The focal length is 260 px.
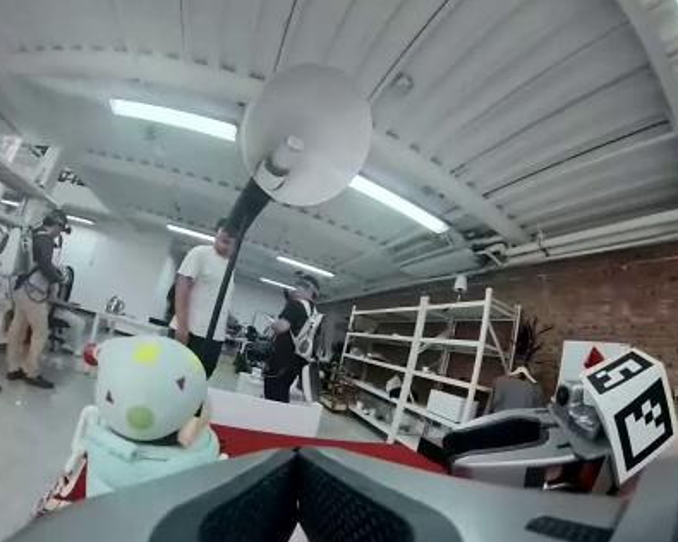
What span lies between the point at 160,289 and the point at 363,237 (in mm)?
3955

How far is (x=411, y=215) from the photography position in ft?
8.718

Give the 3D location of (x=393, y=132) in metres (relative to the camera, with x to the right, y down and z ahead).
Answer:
(0.494, -1.203, 2.215)

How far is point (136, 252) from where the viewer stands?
429.7 cm

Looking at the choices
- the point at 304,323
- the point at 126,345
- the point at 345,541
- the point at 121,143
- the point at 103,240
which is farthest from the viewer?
the point at 103,240

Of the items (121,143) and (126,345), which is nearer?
(126,345)

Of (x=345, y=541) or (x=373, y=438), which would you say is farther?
(x=373, y=438)

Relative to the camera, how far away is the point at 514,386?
201.1 cm

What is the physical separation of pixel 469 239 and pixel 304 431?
3356 mm

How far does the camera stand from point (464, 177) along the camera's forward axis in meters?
2.499

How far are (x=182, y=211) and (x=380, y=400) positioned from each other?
15.908 ft

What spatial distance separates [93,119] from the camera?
2093mm

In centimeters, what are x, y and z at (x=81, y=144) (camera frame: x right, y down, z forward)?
(-345.3, -201.6, 250.0)

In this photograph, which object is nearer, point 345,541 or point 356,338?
point 345,541

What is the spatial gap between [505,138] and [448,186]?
689mm

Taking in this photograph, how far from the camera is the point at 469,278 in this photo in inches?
143.86

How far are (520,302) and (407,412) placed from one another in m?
2.134

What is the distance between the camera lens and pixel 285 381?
2107 millimetres

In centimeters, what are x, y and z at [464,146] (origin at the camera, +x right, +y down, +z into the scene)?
(108.6, -108.7, 215.2)

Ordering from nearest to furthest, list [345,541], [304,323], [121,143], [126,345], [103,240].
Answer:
[345,541], [126,345], [304,323], [121,143], [103,240]

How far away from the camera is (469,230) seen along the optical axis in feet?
10.916

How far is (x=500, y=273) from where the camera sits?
3220 millimetres

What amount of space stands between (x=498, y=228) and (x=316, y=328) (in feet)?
7.503
